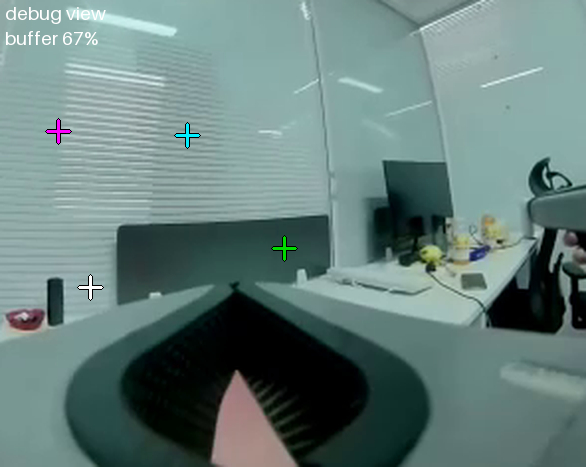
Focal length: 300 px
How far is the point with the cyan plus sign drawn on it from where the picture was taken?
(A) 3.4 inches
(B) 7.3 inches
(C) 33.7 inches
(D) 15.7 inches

C

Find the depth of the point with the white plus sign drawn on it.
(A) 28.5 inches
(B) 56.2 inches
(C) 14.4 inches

A

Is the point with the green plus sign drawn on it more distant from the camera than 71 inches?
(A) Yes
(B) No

B

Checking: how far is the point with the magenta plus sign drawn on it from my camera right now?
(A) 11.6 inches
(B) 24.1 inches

B

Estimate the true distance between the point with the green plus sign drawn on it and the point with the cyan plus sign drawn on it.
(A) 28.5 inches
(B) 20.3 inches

B

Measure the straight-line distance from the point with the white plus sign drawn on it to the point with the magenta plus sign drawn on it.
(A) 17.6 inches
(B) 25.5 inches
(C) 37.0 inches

A

